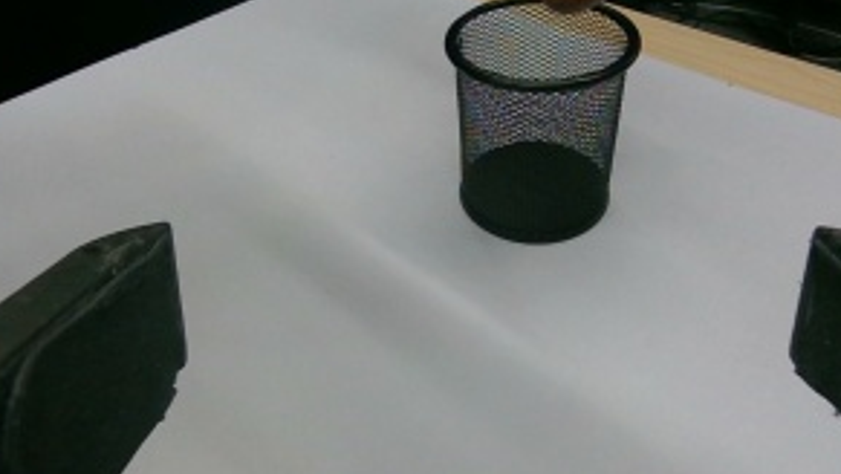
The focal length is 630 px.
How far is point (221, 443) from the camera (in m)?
0.256
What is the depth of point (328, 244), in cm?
33.8
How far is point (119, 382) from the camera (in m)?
0.071
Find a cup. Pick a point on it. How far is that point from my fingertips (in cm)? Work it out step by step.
Where the fingertips would meet: at (478, 241), depth: about 11.2 cm
Cup: at (544, 62), depth: about 33.0 cm
Forward = object depth - fingertip depth = 33.0 - 11.2 = 21.8 cm
Right of the fingertips: about 5.2 cm
Down from the fingertips: about -8.1 cm
Distance = sqrt(forward^2 + right^2 + down^2) = sqrt(21.8^2 + 5.2^2 + (-8.1)^2) = 23.8 cm
